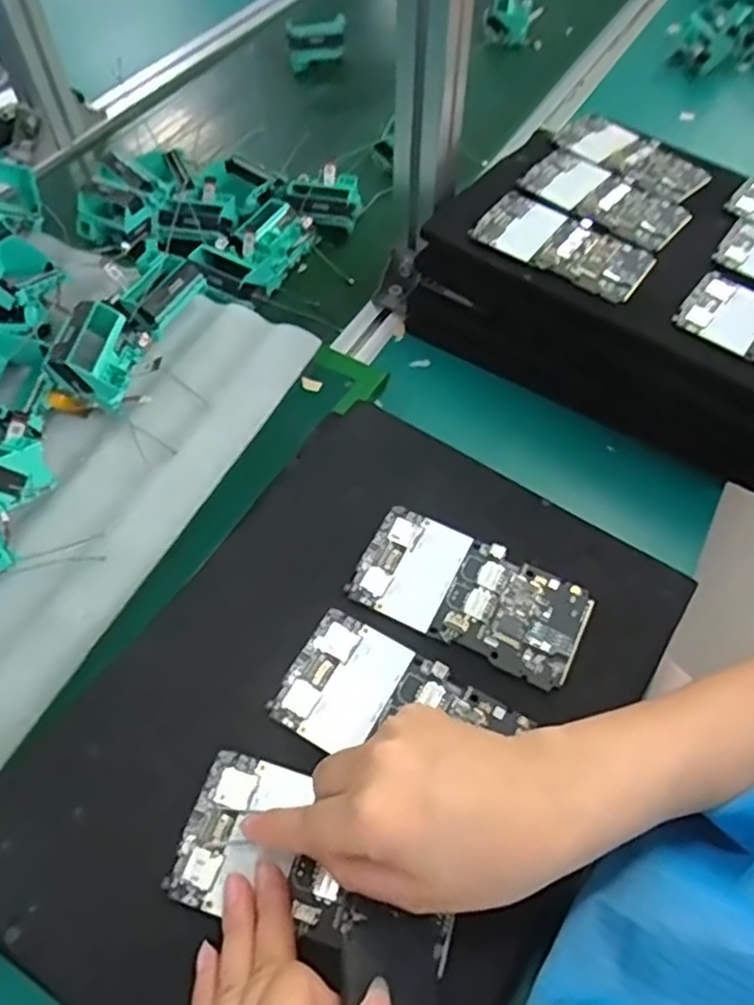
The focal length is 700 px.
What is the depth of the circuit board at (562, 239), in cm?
54.3
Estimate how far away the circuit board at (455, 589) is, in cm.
40.9
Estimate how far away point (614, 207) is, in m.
0.571
